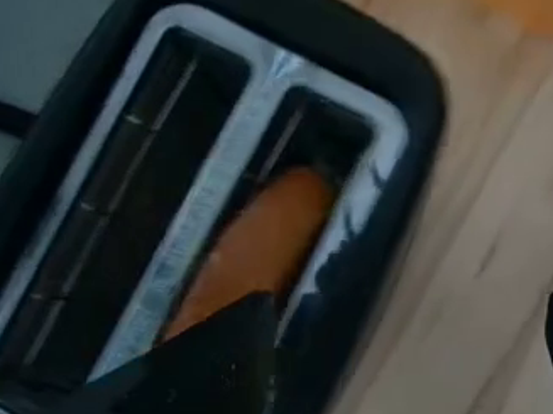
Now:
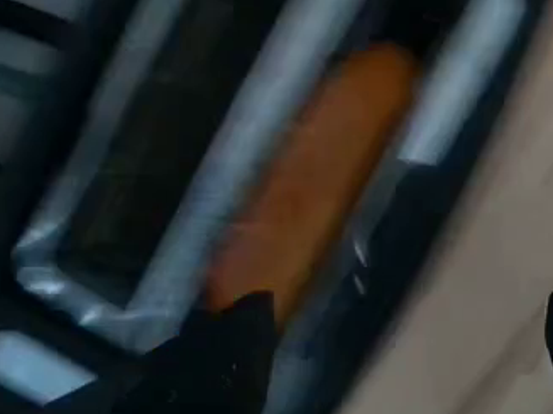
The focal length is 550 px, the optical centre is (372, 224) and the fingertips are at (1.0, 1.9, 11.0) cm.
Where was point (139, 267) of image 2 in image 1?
[78, 380]
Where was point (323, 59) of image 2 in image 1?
[242, 193]
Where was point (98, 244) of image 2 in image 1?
[34, 363]
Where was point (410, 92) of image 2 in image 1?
[322, 215]
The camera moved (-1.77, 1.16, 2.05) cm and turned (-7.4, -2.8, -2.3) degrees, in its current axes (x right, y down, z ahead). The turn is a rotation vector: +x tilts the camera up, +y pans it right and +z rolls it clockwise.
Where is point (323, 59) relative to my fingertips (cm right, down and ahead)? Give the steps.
In image 1: (242, 193)
Lens distortion: small
With the camera's turn undone = (242, 193) rotated by (7.4, 2.8, 2.3) degrees = (271, 117)
Disparity in y = 117 - 59 = 58 px
Pixels from centre = 117 - 224 = -107 px
Depth = (focal length * move down - pixels from centre * move ahead) / disparity = (550 * 1.16 - (-107) * 2.05) / 58 = (638 - (-219.35)) / 58 = 857.35 / 58 = 14.8 cm
Right of the camera = (x - centre x) * depth / focal length = (323 - 372) * 14.8 / 550 = -1.3 cm
Down from the camera = (y - centre y) * depth / focal length = (59 - 224) * 14.8 / 550 = -4.4 cm
From the fingertips = (right, down, depth) - fingertips = (-1.3, -4.4, 14.8) - (1.0, 1.9, 11.0) = (-2.3, -6.3, 3.8) cm
Between the fingers? no
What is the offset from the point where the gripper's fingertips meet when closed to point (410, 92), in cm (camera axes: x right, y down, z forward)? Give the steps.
In image 1: (322, 215)
Lens distortion: small
With the camera's turn undone = (322, 215) rotated by (7.4, 2.8, 2.3) degrees = (350, 142)
Disparity in x = 350 - 410 = -60 px
Pixels from centre = 350 - 372 = -22 px
Depth = (focal length * move right - pixels from centre * move ahead) / disparity = (550 * (-1.77) - (-22) * 2.05) / (-60) = (-973.5 - (-45.1)) / (-60) = -928.4 / (-60) = 15.5 cm
Right of the camera = (x - centre x) * depth / focal length = (410 - 372) * 15.5 / 550 = 1.1 cm
Down from the camera = (y - centre y) * depth / focal length = (92 - 224) * 15.5 / 550 = -3.7 cm
From the fingertips = (right, down, depth) - fingertips = (1.1, -3.7, 15.5) - (1.0, 1.9, 11.0) = (0.1, -5.6, 4.5) cm
Between the fingers? no
